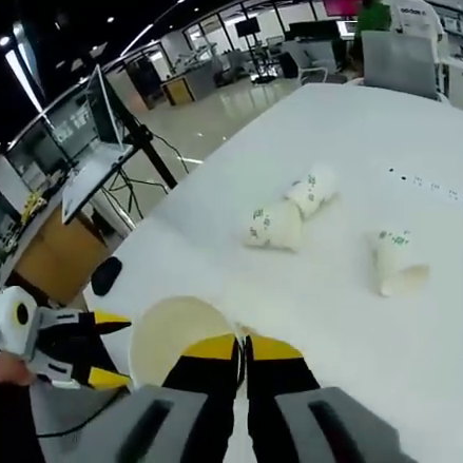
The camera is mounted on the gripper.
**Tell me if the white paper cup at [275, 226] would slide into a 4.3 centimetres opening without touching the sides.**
no

